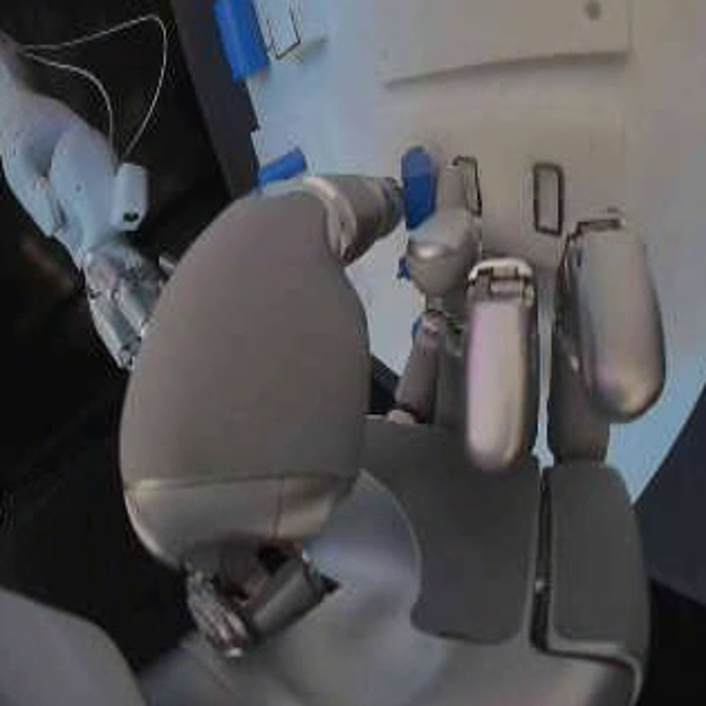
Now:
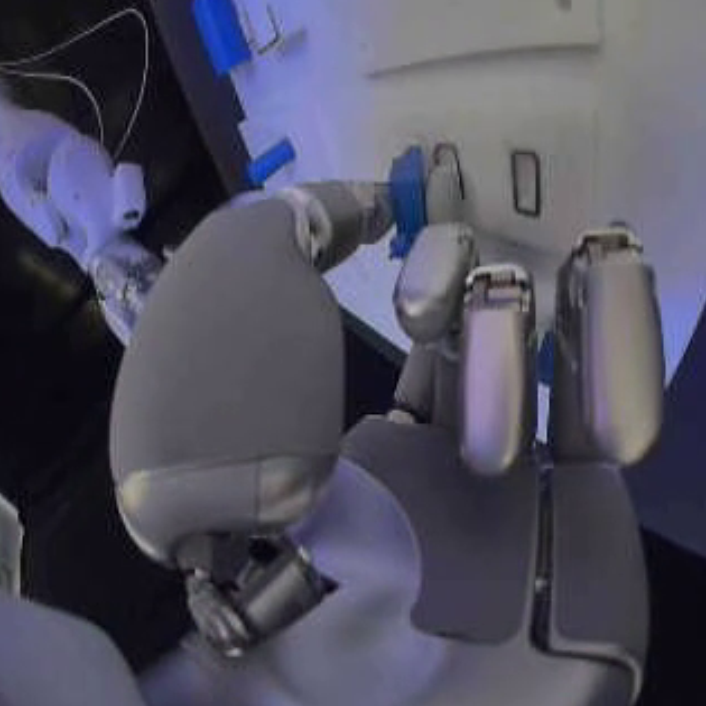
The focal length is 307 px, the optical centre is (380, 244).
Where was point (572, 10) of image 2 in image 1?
[601, 18]
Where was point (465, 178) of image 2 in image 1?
[483, 192]
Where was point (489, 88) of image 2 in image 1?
[513, 99]
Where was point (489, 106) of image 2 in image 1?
[512, 117]
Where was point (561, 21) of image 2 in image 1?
[589, 29]
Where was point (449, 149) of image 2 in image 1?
[468, 162]
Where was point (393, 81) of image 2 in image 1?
[413, 91]
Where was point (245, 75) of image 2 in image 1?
[261, 81]
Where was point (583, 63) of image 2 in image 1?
[609, 75]
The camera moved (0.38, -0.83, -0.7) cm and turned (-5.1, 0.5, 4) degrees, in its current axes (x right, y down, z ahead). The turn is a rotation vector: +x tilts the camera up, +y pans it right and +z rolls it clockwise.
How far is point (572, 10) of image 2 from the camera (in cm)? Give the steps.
In image 1: (601, 18)
Lens distortion: too large to triangulate
Depth: about 6.8 cm
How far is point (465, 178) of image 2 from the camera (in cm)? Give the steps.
In image 1: (483, 192)
Lens distortion: too large to triangulate
Depth: about 13.4 cm
